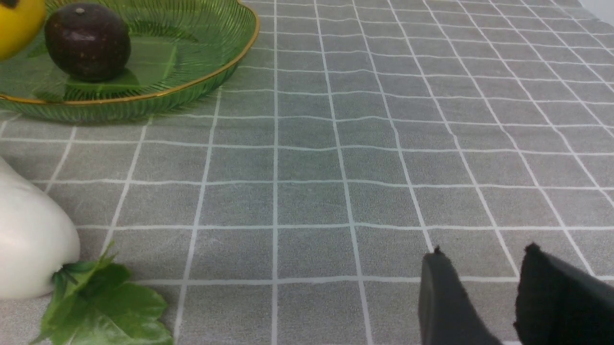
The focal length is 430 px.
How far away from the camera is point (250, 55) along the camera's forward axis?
430mm

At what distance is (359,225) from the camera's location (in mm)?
274

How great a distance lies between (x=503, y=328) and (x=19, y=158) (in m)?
0.321

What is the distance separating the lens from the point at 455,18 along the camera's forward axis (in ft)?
1.758

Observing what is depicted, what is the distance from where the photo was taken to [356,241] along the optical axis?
265mm

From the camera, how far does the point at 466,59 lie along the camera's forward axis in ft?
1.496

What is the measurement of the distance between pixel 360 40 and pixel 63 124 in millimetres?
299

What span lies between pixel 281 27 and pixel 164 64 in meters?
0.145

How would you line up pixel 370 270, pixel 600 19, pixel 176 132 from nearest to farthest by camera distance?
pixel 370 270, pixel 176 132, pixel 600 19

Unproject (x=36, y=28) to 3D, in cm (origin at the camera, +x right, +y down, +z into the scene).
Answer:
(-22.4, -12.2, 34.9)

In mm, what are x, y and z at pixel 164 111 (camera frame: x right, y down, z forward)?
(-121, -55, 347)

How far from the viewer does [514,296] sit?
0.795 ft

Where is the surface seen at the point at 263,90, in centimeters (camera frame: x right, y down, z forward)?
(-4.7, -7.9, 38.4)

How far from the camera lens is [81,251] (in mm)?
246

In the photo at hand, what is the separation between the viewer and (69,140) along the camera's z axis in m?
0.315

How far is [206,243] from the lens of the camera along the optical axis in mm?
257

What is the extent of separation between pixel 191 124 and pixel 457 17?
36.8cm

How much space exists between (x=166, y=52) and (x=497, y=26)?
1.251 ft

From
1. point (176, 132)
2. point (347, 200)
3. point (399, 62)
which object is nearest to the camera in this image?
point (347, 200)

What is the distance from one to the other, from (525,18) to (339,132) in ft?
1.174

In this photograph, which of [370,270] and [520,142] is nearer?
[370,270]

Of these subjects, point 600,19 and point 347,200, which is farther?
point 600,19
